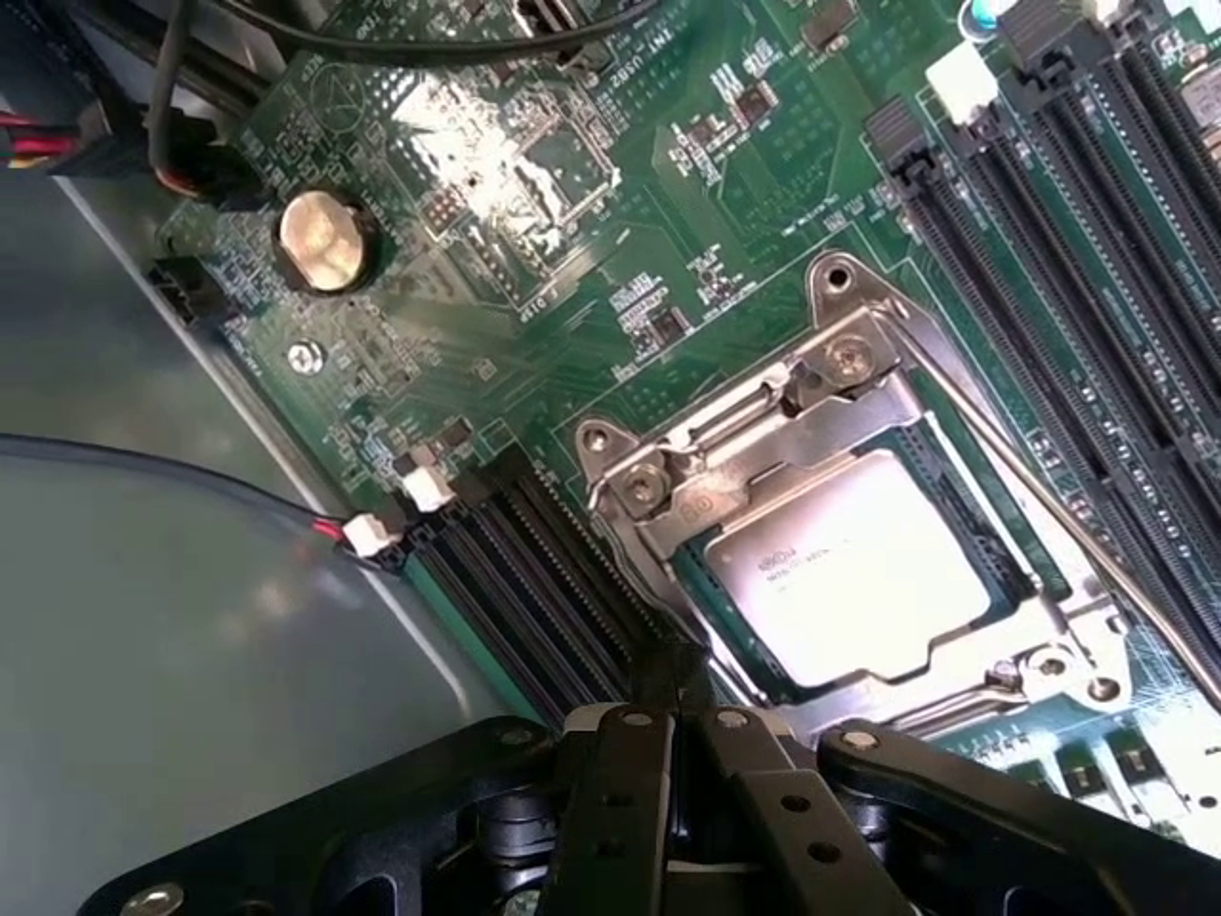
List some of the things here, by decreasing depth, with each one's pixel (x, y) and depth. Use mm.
1. silver screw: [306, 357], 170 mm
2. white cable connector: [367, 535], 161 mm
3. green motherboard: [620, 239], 142 mm
4. silver screw: [851, 359], 132 mm
5. black cable: [178, 29], 126 mm
6. black RAM slot: [935, 208], 123 mm
7. black RAM slot: [1117, 222], 117 mm
8. black cable: [399, 54], 116 mm
9. black RAM slot: [1187, 208], 114 mm
10. black RAM slot: [1176, 124], 110 mm

